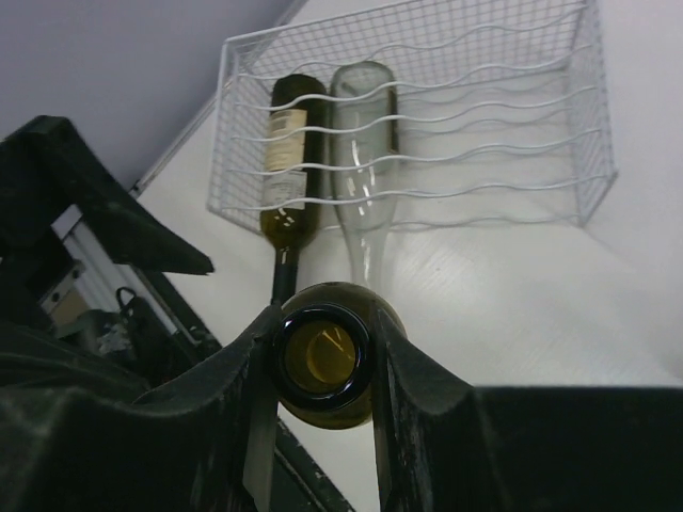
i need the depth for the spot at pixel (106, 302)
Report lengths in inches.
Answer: approximately 25 inches
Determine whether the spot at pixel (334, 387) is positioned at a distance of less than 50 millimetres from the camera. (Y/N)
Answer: N
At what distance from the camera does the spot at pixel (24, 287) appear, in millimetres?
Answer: approximately 231 millimetres
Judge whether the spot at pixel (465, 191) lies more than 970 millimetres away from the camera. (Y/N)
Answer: N
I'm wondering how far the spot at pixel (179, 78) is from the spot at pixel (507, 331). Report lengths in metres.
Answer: approximately 0.59 metres
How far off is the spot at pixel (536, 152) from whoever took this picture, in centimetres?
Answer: approximately 48 centimetres
